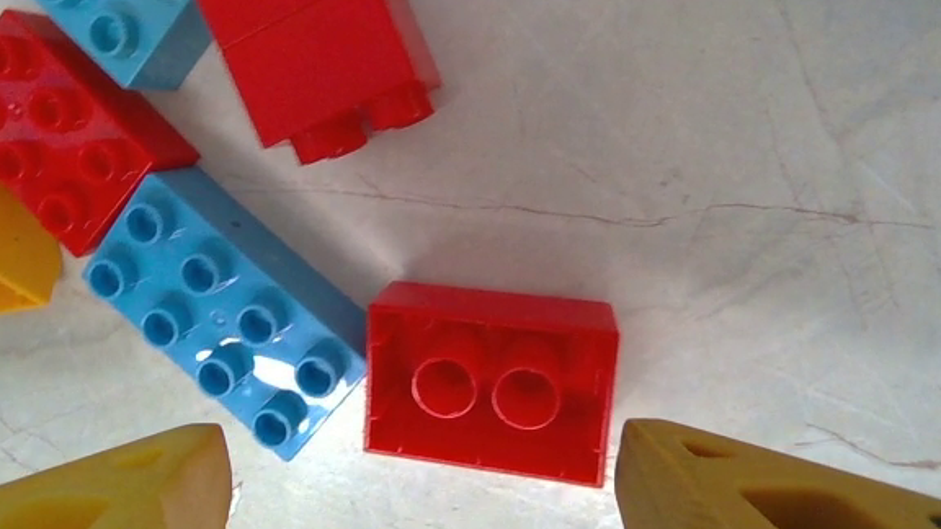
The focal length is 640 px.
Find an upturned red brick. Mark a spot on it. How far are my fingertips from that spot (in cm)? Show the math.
Where the fingertips would meet: pixel (420, 457), depth: about 9.3 cm
Upturned red brick: pixel (492, 382), depth: about 12.6 cm
Ahead = object depth - fingertip depth = 12.6 - 9.3 = 3.3 cm
Right of the fingertips: about 1.5 cm
Down from the fingertips: about -0.2 cm
Straight-line distance = sqrt(ahead^2 + right^2 + down^2) = sqrt(3.3^2 + 1.5^2 + (-0.2)^2) = 3.6 cm
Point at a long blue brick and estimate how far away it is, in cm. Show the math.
Position in the image: (224, 302)
Opposite edges: (123, 210), (340, 402)
Apparent size = sqrt((340 - 123)^2 + (402 - 210)^2) = 290 px
Real size: about 6.2 cm
Distance from the camera = focal length * real size / apparent size = 640 * 6.2 / 290 = 13.7 cm
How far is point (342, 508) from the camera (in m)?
0.161
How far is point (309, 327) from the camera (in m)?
0.134
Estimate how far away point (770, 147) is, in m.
0.128
